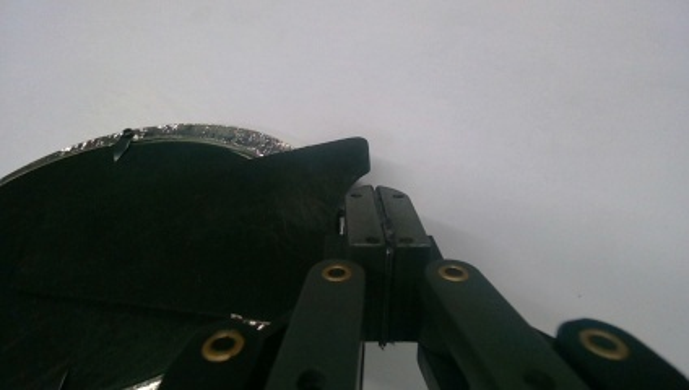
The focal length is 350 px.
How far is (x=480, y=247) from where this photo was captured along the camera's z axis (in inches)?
4.83

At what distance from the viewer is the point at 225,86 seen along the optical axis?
0.619 ft

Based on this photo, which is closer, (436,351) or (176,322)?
(436,351)

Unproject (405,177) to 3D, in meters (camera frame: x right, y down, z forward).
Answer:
(0.025, -0.007, 0.142)

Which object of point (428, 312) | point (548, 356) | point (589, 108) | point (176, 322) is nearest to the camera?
point (548, 356)

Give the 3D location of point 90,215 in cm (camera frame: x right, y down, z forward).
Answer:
(-10.2, 0.8, 14.0)

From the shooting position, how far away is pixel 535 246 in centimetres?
12.1

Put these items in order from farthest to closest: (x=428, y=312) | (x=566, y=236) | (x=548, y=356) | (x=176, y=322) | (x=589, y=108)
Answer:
1. (x=589, y=108)
2. (x=566, y=236)
3. (x=176, y=322)
4. (x=428, y=312)
5. (x=548, y=356)

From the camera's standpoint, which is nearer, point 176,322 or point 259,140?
point 176,322

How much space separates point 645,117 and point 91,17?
338mm

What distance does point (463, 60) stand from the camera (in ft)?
0.578

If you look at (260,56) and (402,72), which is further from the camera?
(260,56)

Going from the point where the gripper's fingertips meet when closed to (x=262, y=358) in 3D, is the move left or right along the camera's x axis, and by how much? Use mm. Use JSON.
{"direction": "left", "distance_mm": 21}

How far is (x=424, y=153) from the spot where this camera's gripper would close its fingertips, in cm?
5.0

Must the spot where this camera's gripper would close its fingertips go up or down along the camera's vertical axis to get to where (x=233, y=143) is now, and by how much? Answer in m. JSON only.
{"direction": "up", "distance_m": 0.029}

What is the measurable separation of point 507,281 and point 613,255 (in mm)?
36

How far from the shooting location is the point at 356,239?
78 millimetres

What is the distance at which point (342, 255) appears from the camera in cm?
8.2

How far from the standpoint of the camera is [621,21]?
178mm

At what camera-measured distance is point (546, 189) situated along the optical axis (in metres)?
0.132

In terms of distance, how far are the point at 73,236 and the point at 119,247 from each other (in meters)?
0.024

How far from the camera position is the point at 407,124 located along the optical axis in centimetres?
15.8

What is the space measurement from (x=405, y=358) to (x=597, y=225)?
0.083m

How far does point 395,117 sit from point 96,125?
15.6 cm

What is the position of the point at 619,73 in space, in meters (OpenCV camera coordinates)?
(0.125, -0.055, 0.159)

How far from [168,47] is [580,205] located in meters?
0.234

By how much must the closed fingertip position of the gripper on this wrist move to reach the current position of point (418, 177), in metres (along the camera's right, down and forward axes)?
(0.021, -0.013, 0.029)
